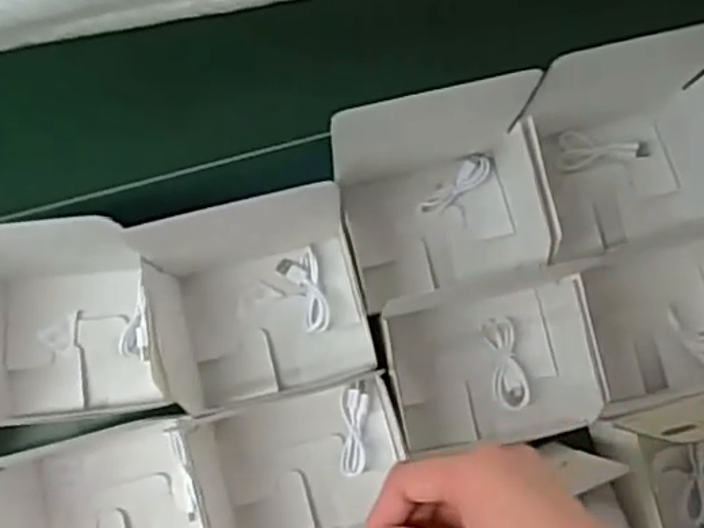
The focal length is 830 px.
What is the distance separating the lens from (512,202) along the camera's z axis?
0.71m

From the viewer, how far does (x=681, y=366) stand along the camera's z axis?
69.9cm

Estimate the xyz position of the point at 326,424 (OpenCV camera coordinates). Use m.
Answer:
(-0.021, 0.132, 0.684)

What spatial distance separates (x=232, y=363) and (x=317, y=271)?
10.3 cm

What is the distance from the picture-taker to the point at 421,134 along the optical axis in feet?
2.35

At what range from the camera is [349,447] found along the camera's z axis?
2.226ft

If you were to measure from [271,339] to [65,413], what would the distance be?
176mm

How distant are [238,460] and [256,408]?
0.147 feet

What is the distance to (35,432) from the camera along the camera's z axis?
677 mm

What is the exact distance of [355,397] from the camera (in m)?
0.68

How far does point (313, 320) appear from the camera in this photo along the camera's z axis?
2.235 ft

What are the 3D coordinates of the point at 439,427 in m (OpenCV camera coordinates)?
(0.073, 0.136, 0.687)

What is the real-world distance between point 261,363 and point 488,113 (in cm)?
28.9

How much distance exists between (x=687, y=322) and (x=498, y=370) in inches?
6.58

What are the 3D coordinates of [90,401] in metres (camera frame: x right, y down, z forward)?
(-0.213, 0.112, 0.681)

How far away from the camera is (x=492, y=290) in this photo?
69.2 cm

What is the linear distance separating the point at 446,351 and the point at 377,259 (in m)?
0.10

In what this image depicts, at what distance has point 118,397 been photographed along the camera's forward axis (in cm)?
68.0
